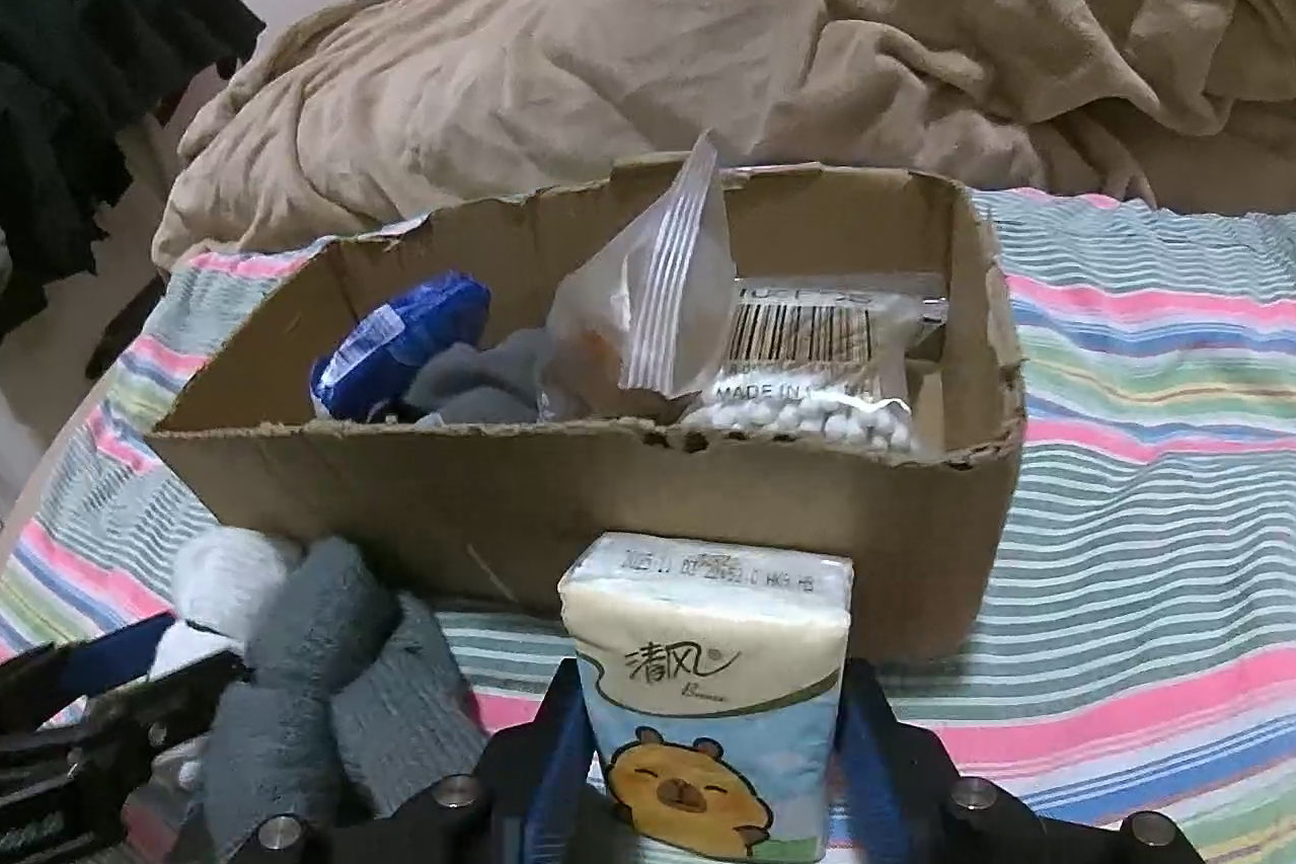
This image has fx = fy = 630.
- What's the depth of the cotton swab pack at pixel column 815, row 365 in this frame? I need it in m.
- Around 0.144m.
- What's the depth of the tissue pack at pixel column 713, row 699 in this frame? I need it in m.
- Around 0.097m.
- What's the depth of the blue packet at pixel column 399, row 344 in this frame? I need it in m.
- Around 0.171m.
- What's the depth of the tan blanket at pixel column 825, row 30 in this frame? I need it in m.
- Around 0.243m.
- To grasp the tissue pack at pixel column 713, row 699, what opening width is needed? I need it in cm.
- Around 4.3cm.
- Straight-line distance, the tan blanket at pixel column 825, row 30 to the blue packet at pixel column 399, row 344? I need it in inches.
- Around 10.0in.
